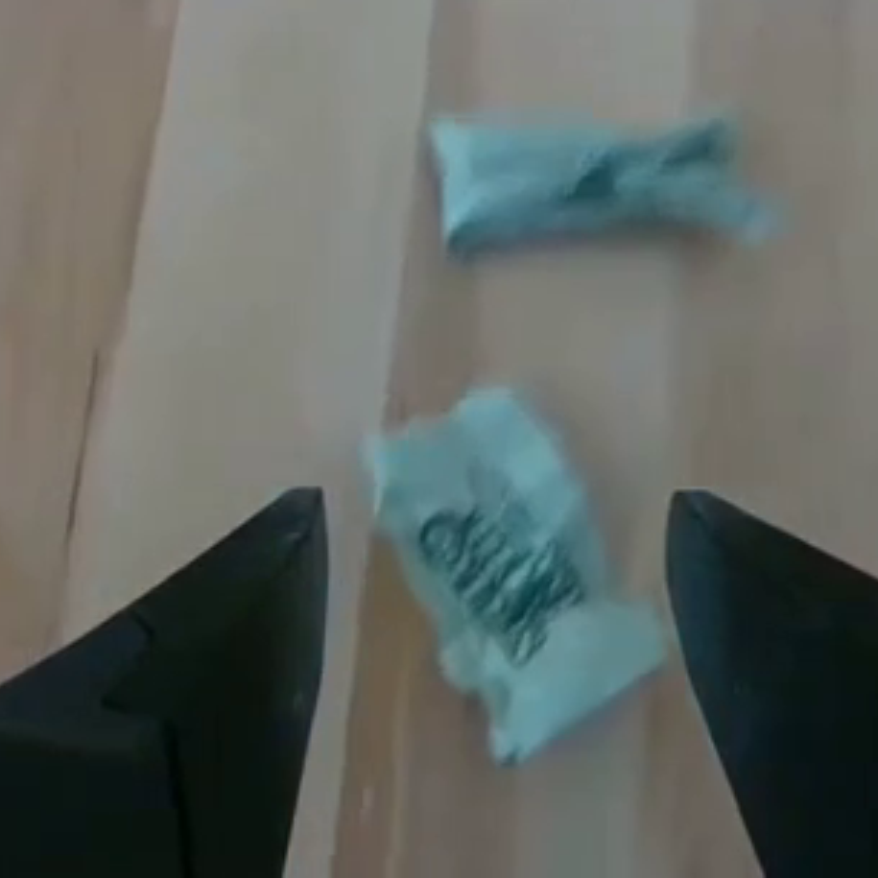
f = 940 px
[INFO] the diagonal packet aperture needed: 28 mm.
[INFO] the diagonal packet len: 49 mm.
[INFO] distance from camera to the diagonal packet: 140 mm.
